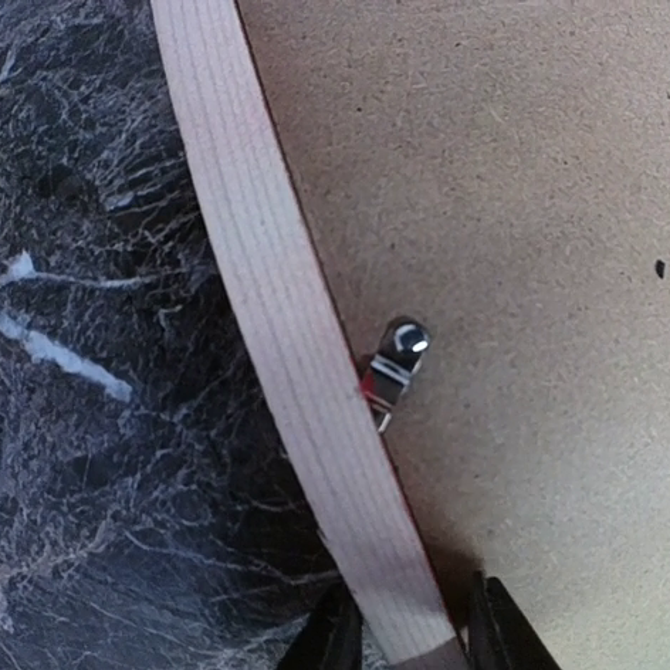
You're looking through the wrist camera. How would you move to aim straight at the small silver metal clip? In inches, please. left 0.2, then up 1.7
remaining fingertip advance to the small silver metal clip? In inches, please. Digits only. 0.9
